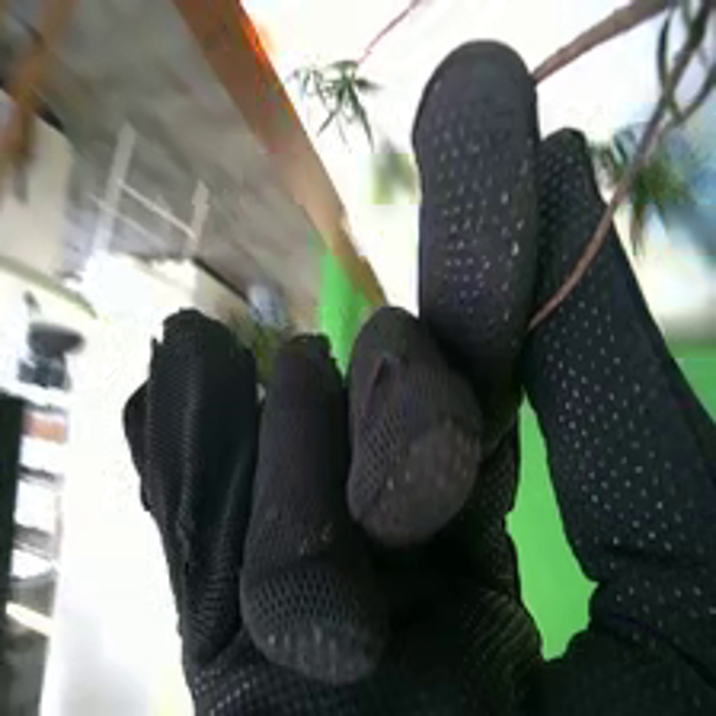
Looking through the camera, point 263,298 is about 297 centimeters away.
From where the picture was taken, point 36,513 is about 372 centimeters away.
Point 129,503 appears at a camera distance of 274 centimeters.
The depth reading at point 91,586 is 274 centimeters.
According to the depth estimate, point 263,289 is 298 centimeters from the camera.
